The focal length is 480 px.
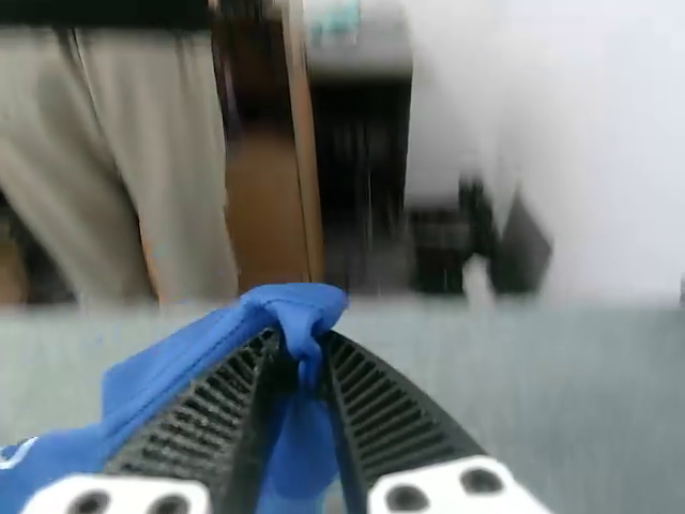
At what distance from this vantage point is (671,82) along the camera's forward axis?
65.5 centimetres

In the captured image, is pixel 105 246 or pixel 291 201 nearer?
pixel 105 246

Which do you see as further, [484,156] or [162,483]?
[484,156]

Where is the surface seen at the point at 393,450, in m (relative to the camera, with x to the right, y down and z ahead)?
(0.010, 0.035, 0.085)

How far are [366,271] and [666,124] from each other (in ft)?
3.17

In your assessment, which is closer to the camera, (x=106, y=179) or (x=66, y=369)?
(x=66, y=369)

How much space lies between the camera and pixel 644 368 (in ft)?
1.49

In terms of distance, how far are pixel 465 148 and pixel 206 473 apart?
4.923 ft

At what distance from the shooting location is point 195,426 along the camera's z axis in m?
0.09

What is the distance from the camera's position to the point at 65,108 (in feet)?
2.20

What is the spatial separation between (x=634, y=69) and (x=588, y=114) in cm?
14.0

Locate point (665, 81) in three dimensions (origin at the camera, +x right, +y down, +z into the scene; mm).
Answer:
(452, -231, 665)

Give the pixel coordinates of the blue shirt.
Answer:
[294, 311]

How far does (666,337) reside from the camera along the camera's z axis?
47.3 cm

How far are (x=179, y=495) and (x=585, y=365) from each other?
0.48 metres

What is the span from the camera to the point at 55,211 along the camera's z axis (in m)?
0.74

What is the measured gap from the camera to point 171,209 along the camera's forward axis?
0.77 m

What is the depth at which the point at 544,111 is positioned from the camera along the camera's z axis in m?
1.01
